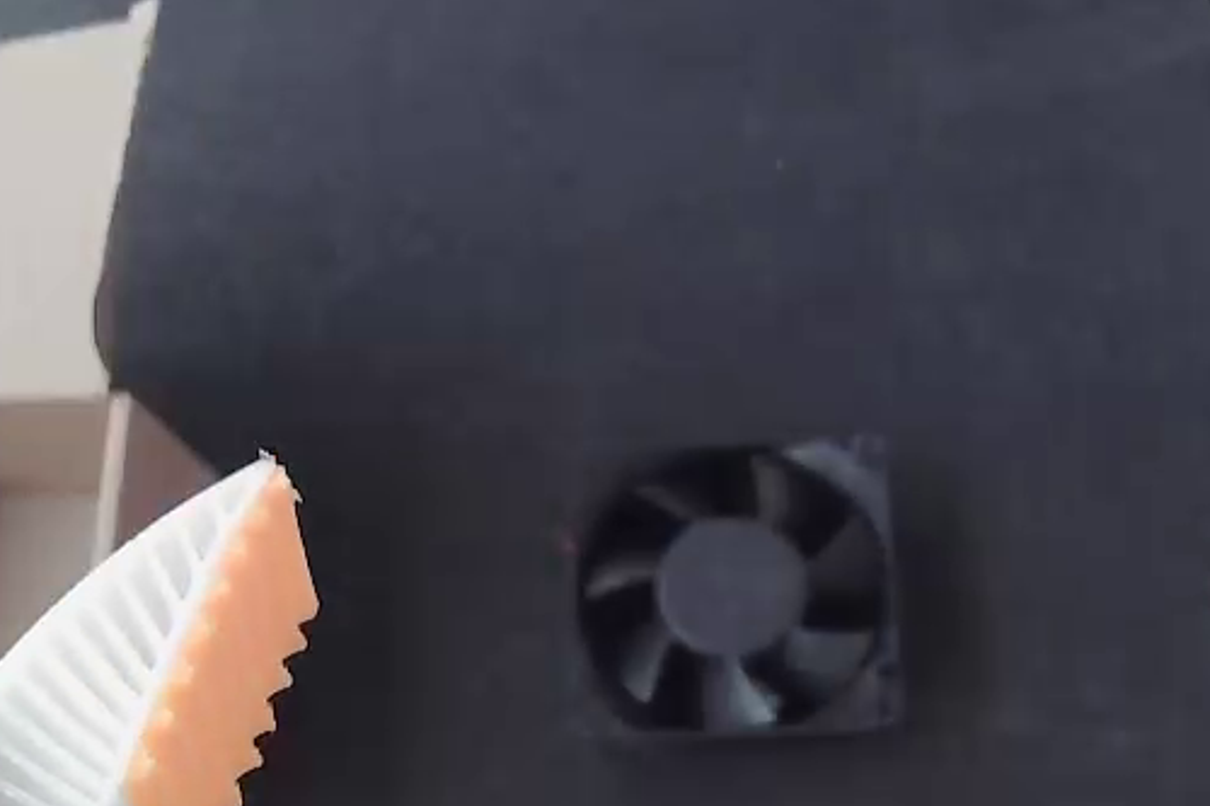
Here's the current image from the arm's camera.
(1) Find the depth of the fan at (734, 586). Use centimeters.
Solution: It's 38.0 cm away.
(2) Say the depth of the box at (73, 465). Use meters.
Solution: 0.389 m or so.
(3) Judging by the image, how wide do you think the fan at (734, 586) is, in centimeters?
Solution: Somewhere near 9.2 cm.
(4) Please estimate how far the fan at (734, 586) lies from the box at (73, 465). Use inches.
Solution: Estimated: 8.8 in.
